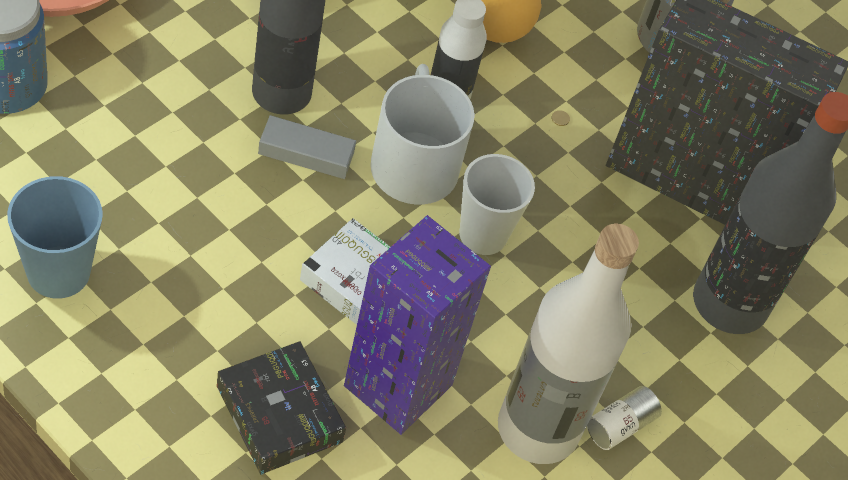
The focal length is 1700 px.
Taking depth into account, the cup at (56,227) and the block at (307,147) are 0.25 m apart.
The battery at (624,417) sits 1.50 m from the camera.
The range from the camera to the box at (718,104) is 1.56 m.
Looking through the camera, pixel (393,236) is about 1.62 m away.
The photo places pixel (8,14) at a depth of 1.54 m.
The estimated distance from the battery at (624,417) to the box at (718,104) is 0.30 m.
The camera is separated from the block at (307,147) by 1.63 m.
